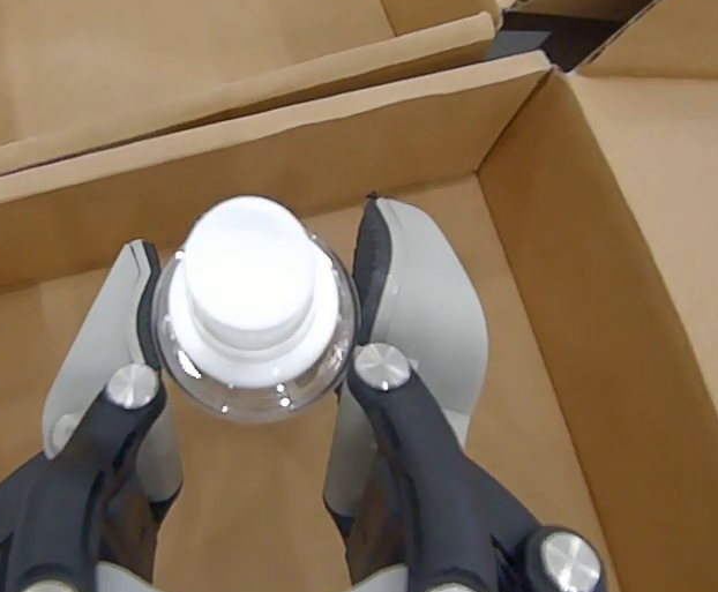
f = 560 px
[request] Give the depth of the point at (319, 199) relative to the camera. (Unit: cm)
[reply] about 20.2 centimetres
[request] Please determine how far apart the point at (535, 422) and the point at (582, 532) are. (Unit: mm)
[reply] about 39 millimetres
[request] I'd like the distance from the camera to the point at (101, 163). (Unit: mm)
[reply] about 144 millimetres
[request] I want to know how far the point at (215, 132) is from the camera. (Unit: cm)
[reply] about 14.8 centimetres
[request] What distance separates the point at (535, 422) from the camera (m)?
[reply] about 0.209 metres
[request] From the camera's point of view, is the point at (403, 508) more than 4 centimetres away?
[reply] yes
